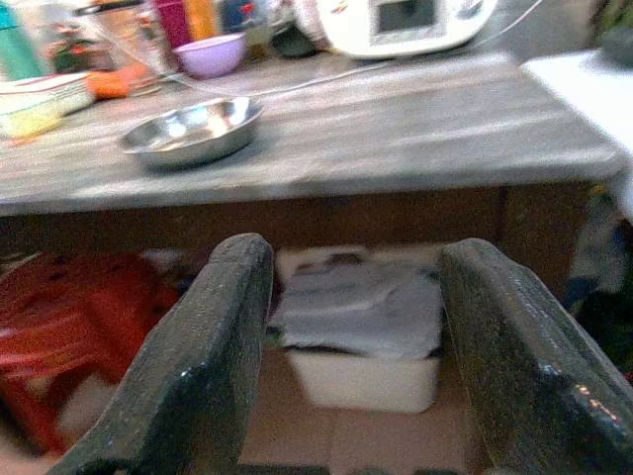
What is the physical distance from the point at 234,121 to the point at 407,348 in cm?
53.8

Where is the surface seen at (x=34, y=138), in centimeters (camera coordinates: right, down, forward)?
(-44.5, -14.8, 63.3)

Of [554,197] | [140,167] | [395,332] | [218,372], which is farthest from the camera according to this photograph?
[395,332]

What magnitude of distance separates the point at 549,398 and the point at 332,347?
0.78m

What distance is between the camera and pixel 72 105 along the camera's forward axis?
75.1cm

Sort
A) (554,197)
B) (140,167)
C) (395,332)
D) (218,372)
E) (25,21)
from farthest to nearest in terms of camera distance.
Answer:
(25,21) → (395,332) → (140,167) → (554,197) → (218,372)

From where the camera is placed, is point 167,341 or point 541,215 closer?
point 167,341

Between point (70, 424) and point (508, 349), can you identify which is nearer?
point (508, 349)

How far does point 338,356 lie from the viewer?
823mm

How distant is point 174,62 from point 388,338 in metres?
0.74

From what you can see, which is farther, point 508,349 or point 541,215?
point 541,215

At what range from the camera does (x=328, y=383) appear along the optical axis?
89.7cm

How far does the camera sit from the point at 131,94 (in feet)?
2.54

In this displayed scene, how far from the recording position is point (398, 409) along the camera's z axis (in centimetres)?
90.4

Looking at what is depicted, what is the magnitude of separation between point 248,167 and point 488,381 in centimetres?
32.0

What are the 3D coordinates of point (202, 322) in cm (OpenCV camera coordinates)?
(-1.8, 1.5, 6.5)

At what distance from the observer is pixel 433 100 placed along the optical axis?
446mm

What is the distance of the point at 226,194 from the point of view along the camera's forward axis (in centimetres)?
34.9

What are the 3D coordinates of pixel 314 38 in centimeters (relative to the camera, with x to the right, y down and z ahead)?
(-0.4, -40.7, 84.3)

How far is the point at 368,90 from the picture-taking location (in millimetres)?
531

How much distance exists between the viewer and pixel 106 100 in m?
0.81

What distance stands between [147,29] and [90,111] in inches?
9.47

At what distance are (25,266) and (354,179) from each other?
0.85 m
